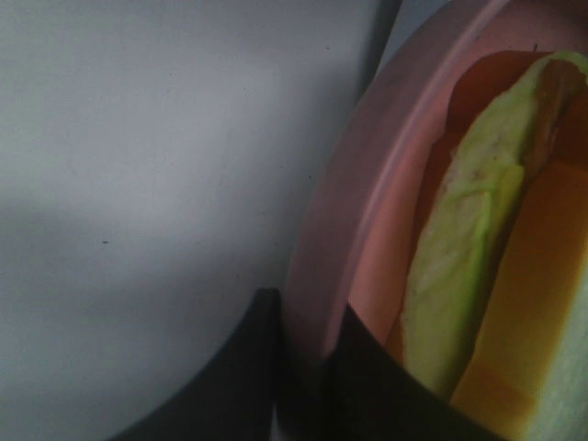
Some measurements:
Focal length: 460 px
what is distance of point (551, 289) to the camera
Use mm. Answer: 106 millimeters
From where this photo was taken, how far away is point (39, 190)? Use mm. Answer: 165 millimeters
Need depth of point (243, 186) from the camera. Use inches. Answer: 8.2 inches
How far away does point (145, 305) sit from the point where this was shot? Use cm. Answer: 19.3 centimeters
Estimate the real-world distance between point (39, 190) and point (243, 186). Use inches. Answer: 3.2 inches
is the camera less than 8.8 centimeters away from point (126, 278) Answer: no
